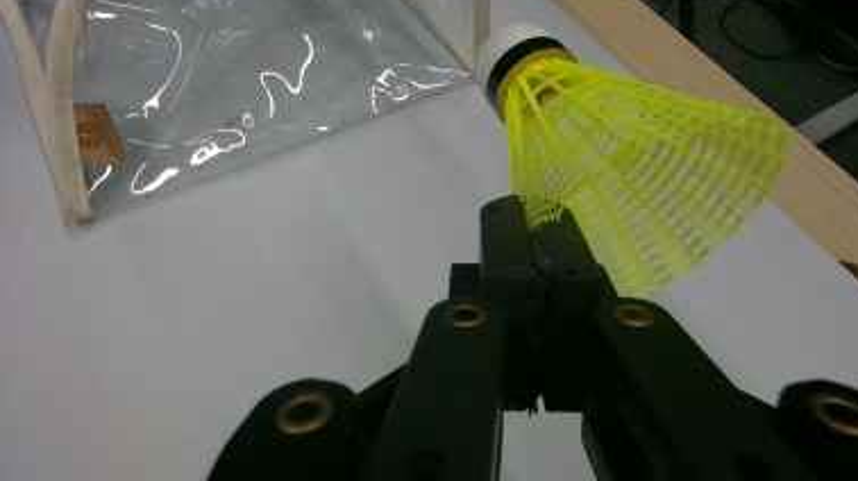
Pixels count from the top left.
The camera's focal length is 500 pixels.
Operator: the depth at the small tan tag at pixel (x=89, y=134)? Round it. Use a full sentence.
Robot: The estimated depth of the small tan tag at pixel (x=89, y=134) from the camera is 10 inches.
